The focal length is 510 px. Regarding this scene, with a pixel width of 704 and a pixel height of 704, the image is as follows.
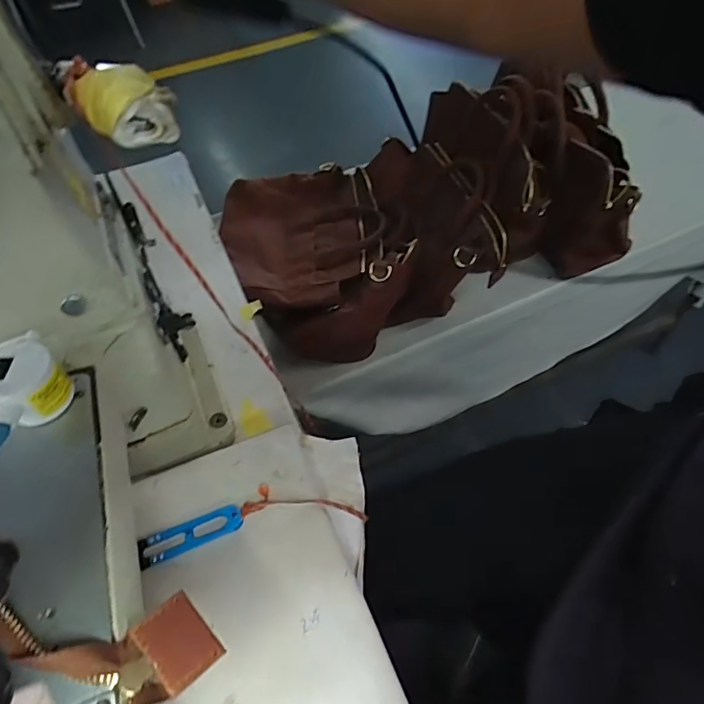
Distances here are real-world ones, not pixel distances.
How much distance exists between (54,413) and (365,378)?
0.507 metres

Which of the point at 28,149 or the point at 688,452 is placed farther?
the point at 688,452

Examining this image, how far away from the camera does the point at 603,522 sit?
0.478 m

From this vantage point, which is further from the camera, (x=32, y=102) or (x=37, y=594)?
(x=32, y=102)

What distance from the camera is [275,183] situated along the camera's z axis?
85.2 cm

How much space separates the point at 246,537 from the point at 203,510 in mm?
40

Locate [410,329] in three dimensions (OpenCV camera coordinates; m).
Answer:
(0.089, -0.034, 0.773)

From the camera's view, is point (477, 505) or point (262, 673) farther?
point (477, 505)

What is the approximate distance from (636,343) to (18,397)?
1416 mm

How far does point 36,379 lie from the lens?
26.4cm

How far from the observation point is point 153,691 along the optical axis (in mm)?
206

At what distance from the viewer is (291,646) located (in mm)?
331

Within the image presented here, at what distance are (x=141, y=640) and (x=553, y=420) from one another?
137.7 centimetres

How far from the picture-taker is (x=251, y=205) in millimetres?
819

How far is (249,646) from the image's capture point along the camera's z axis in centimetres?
33.1

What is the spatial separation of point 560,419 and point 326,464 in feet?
3.834

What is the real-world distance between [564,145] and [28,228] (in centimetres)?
66.2

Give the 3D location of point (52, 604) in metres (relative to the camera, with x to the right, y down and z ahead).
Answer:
(-0.133, 0.112, 0.226)

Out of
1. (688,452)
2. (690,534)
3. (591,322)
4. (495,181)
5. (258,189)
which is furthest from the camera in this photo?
(591,322)

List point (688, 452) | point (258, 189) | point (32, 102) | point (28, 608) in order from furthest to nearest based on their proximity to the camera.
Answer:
point (258, 189) > point (688, 452) > point (32, 102) > point (28, 608)

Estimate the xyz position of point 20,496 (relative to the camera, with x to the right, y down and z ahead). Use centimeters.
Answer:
(-16.7, 7.3, 25.8)

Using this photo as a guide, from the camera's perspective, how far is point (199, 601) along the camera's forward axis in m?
0.347

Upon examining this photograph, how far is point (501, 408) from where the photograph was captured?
1390 mm
